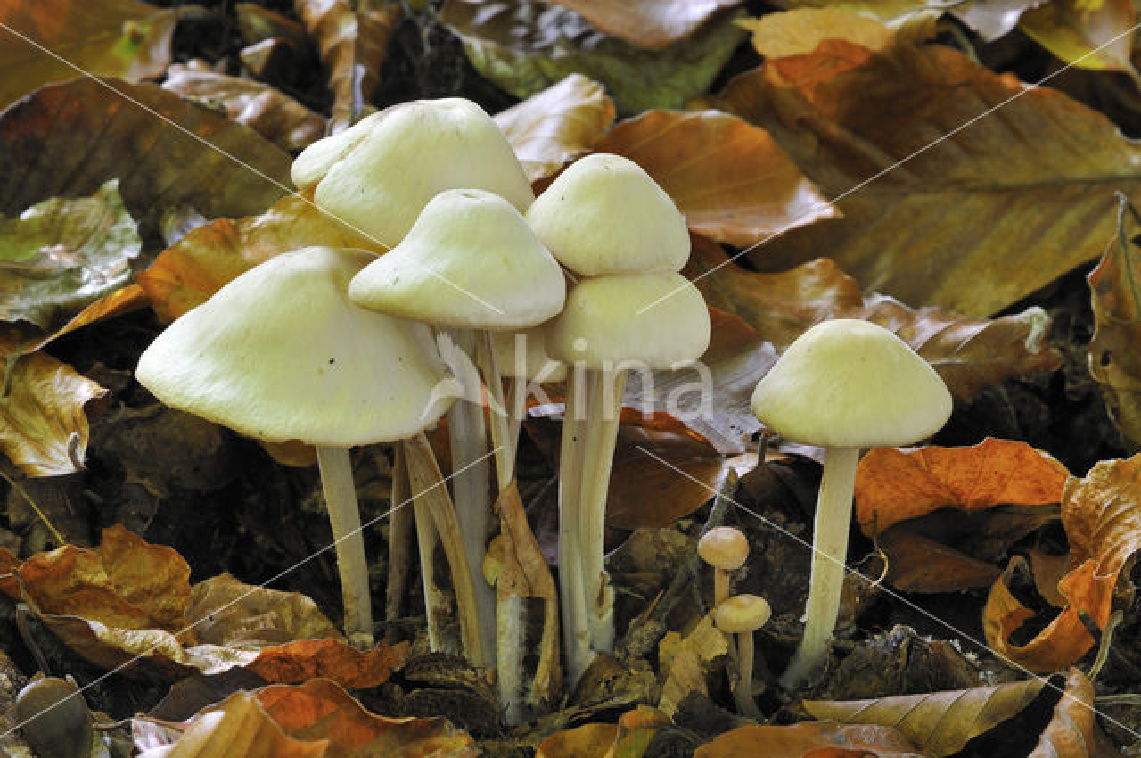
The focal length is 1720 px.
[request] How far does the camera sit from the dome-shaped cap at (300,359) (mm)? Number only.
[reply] 253
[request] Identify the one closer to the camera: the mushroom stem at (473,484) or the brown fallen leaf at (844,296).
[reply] mushroom stem
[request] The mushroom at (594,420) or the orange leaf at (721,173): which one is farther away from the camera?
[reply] orange leaf
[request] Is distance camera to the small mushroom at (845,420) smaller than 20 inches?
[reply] yes
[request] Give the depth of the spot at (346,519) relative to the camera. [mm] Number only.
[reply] 281
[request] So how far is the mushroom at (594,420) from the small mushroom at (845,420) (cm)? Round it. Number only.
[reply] 4
